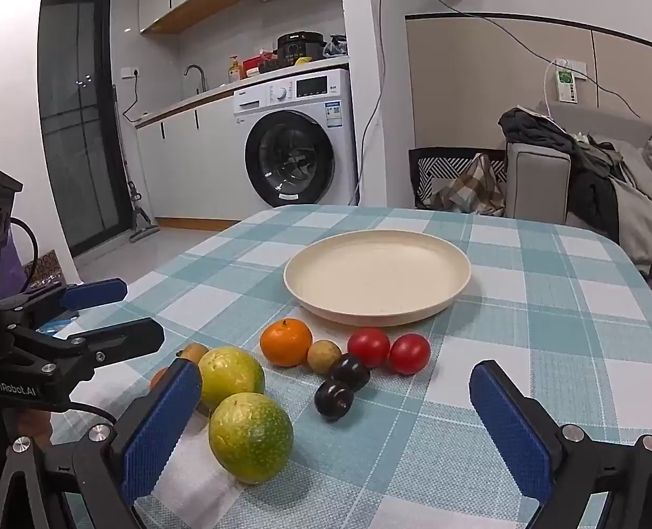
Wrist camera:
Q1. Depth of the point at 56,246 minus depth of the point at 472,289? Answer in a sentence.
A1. The extra depth of the point at 56,246 over the point at 472,289 is 0.87 m.

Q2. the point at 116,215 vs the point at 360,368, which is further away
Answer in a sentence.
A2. Of the pair the point at 116,215 and the point at 360,368, the one farther out is the point at 116,215.

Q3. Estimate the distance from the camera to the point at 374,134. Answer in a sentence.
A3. The estimated depth of the point at 374,134 from the camera is 1.25 m.

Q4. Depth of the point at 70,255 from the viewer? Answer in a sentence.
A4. The distance between the lens and the point at 70,255 is 1.26 m.

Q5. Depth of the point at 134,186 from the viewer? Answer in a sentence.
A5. The camera's distance to the point at 134,186 comes out to 2.16 m.

